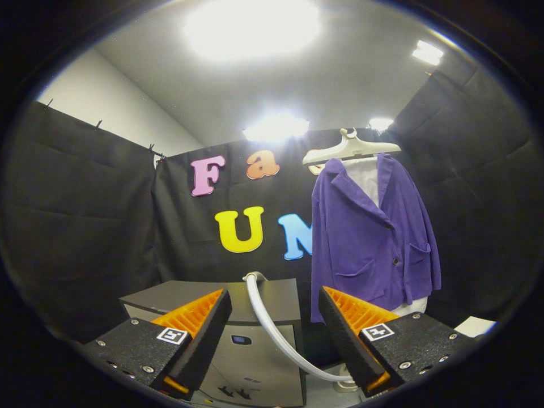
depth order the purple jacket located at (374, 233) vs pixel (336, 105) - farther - Pixel (336, 105).
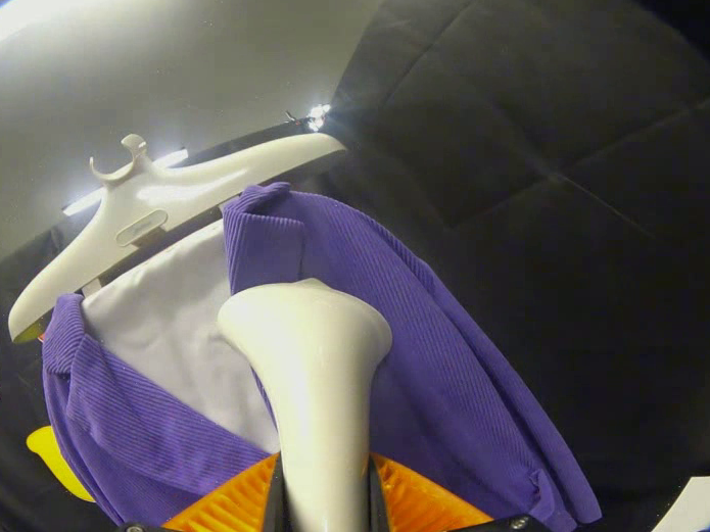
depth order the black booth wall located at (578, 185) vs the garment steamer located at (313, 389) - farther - The black booth wall.
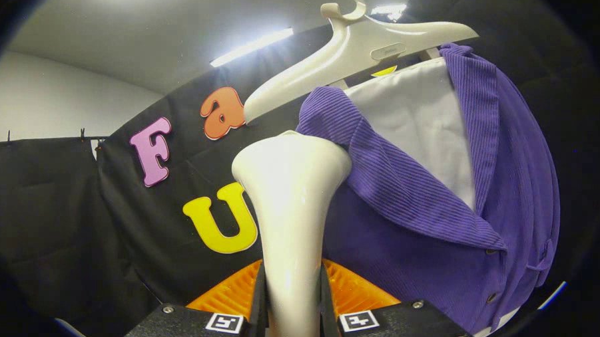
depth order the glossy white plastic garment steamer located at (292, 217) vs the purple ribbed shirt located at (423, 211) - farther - The purple ribbed shirt.
